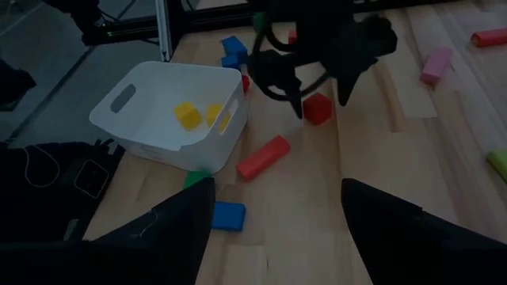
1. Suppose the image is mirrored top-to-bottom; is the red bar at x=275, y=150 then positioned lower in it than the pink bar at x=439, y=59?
no
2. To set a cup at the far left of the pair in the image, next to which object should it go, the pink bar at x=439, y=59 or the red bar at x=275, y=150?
the red bar
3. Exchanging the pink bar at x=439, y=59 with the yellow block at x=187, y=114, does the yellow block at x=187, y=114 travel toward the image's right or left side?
right
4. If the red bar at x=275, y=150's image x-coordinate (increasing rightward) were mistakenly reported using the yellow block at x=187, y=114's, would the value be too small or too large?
too small
